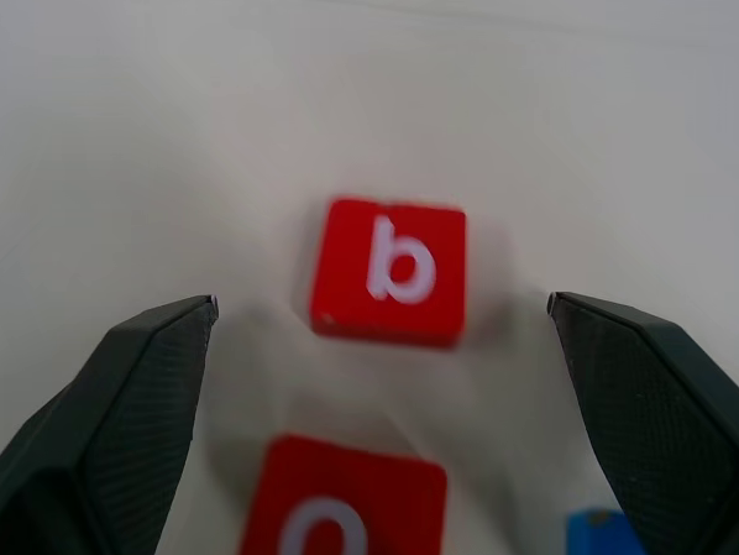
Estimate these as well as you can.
(1) depth from camera for point (476,462)
I need it in m. Answer in JSON.
Solution: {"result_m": 0.097}
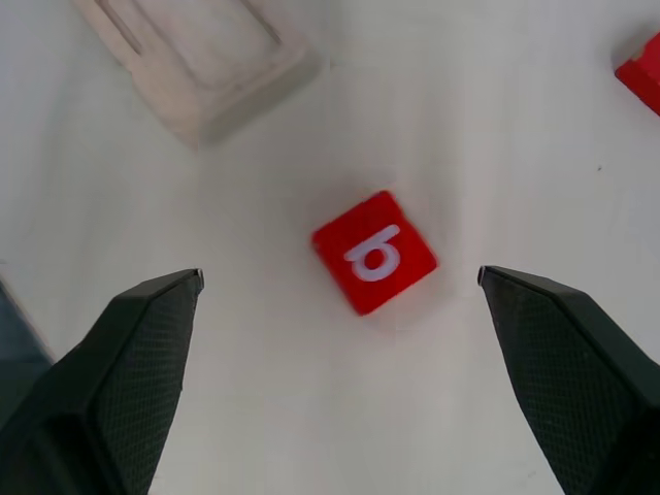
(2) depth from camera for point (631,116)
I need it in m. Answer in JSON.
Solution: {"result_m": 0.163}
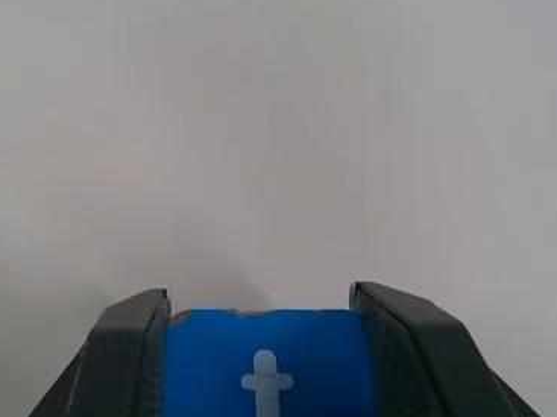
(3) depth from camera for point (201,346)
I need it in m. Answer in JSON.
Solution: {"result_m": 0.090}
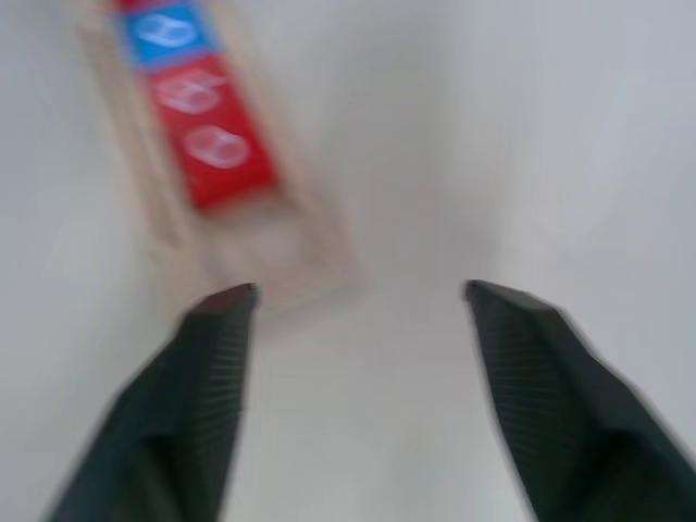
(4) depth from camera for point (174,245)
I need it in m. Answer in JSON.
Solution: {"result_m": 0.147}
